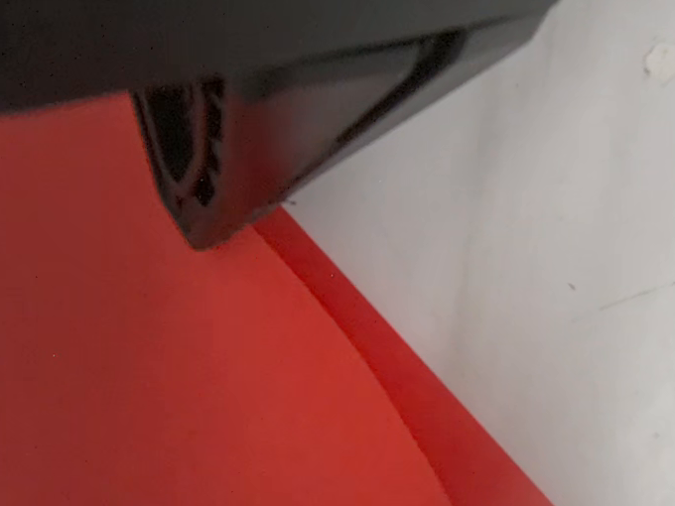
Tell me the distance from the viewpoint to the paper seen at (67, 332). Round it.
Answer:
15 centimetres.
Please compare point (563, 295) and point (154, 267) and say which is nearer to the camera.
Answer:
Point (563, 295).
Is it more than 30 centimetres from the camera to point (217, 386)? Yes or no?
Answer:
No.
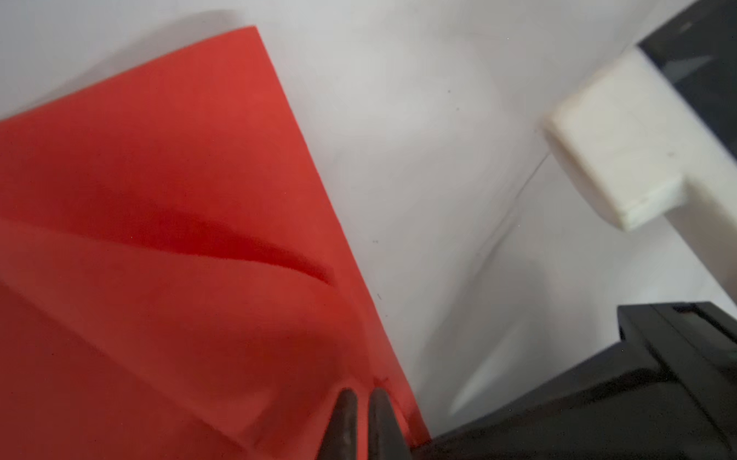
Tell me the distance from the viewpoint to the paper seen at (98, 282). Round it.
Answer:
9 centimetres.
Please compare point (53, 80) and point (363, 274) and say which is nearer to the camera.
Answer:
Point (53, 80).
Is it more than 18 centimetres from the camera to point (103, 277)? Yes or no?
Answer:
No.
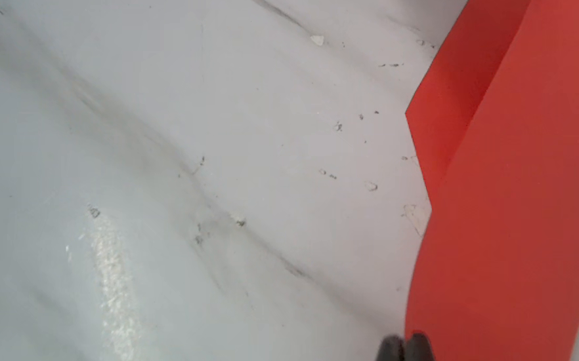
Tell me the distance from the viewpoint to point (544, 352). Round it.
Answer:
15 centimetres.
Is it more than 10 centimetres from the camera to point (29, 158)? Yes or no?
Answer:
Yes.
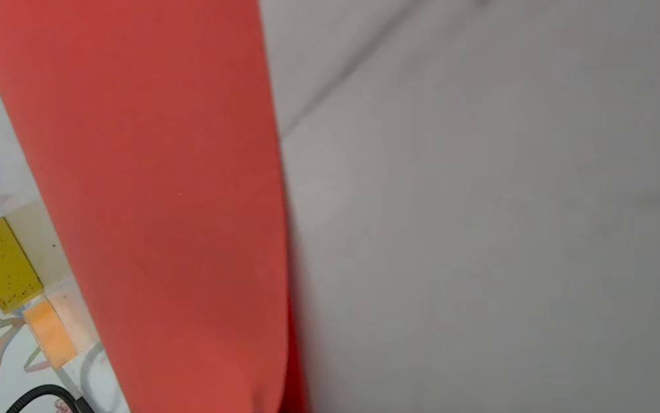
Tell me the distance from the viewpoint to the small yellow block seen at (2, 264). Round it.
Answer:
29 centimetres.
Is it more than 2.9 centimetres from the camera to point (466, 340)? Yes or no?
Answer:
Yes.
